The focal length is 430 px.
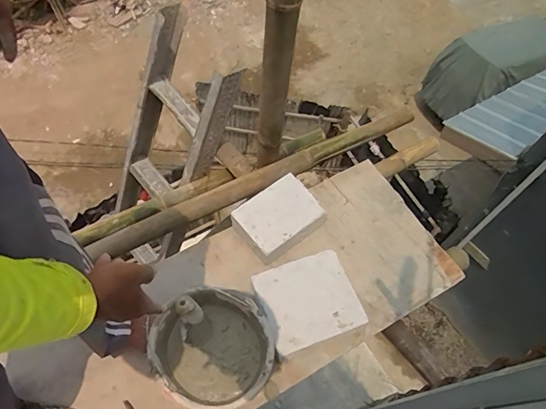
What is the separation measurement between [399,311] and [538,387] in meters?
0.609

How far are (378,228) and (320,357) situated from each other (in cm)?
37.7

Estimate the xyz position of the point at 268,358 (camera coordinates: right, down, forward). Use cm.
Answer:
(-0.8, 30.6, 84.7)

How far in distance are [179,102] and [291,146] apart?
406mm

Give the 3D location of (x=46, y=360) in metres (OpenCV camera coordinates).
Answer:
(-0.517, 0.358, 0.982)

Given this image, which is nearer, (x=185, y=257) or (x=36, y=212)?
(x=36, y=212)

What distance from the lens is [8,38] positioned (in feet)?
1.787

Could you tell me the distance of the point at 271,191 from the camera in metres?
1.146

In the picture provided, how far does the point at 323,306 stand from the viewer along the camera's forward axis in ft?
3.182

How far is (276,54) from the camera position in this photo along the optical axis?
0.939m

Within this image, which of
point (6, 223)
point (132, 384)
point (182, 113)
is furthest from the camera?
point (182, 113)

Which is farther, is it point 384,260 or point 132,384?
point 384,260

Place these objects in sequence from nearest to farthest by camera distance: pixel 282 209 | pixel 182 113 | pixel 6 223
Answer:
pixel 6 223 → pixel 282 209 → pixel 182 113

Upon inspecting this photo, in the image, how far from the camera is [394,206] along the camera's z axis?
119.7 cm

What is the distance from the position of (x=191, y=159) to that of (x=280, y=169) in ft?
0.965

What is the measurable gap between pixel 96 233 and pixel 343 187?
740 mm

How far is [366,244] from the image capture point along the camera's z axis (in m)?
1.145

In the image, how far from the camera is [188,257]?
1.130 m

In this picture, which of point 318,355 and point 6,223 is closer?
point 6,223

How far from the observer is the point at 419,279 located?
3.560 feet

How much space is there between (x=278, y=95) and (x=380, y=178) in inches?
16.74

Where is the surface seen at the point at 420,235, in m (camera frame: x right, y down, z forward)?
(0.395, 0.083, 1.145)

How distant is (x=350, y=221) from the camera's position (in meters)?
1.178
